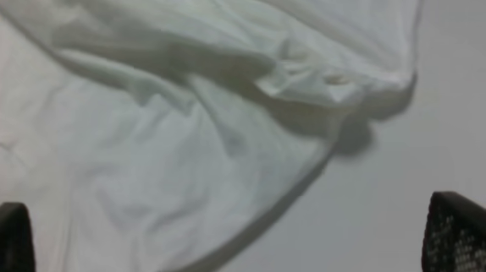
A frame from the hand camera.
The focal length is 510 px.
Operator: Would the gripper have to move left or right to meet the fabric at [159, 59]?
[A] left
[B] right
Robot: [A]
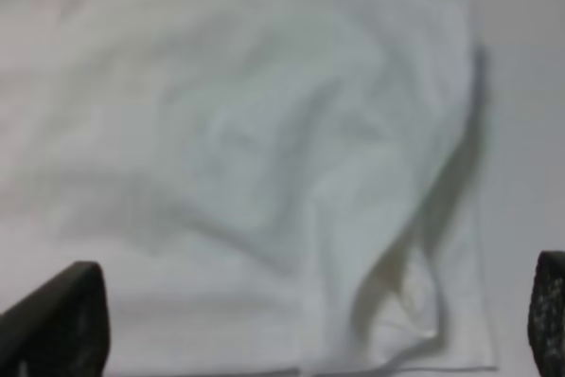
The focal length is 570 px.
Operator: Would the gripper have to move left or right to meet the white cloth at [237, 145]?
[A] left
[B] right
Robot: [A]
